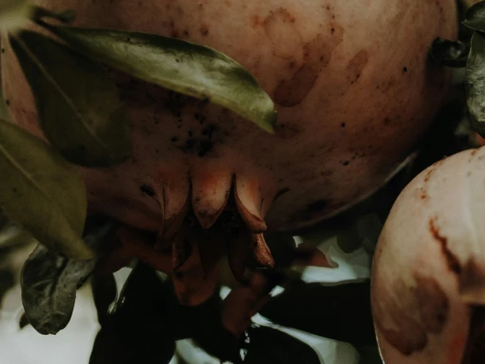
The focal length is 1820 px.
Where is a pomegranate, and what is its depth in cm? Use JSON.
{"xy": [283, 21], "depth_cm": 35.0}
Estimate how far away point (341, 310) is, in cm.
42.9
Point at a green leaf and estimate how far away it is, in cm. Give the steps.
Position in the image: (179, 70)
Edges: (65, 28), (273, 106)
Apparent span = √((273 - 65)² + (106 - 28)²) = 222 px
Real span ≈ 4.0 cm
Distance from the camera = focal length × real span / apparent span = 1820 × 4.0 / 222 = 32.8 cm
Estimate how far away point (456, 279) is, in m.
0.336
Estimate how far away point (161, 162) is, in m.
0.363
